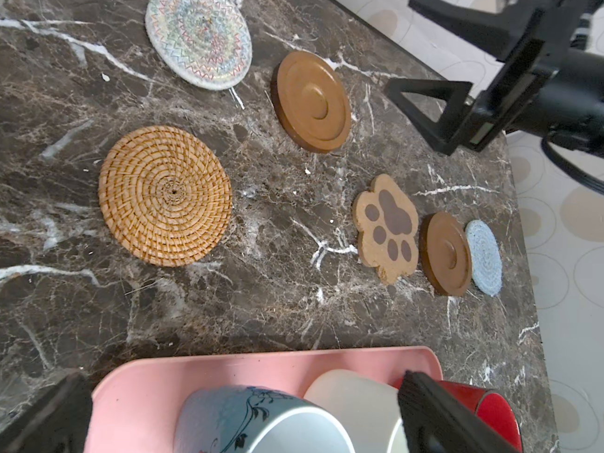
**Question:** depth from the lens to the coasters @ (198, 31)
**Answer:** About 27.1 centimetres.

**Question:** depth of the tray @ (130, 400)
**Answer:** About 19.4 centimetres.

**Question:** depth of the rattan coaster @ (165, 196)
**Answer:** About 23.0 centimetres.

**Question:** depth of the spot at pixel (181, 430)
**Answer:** About 19.4 centimetres.

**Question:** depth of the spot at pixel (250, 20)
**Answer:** About 32.5 centimetres.

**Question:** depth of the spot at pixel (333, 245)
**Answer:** About 34.7 centimetres.

